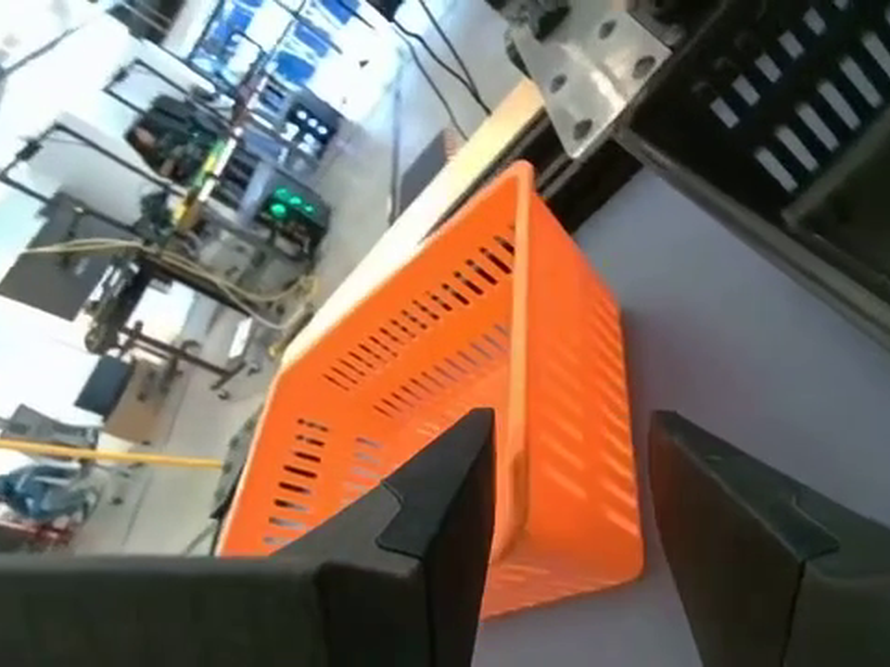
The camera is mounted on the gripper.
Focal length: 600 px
Suppose a toy car drives from the black table basket at <885, 167> straight to the photo's left side. Does it have to cross the middle of the photo? Answer: Yes
Which half of the photo should I crop off to remove the part of the black table basket at <885, 167>, left or right? Answer: Right
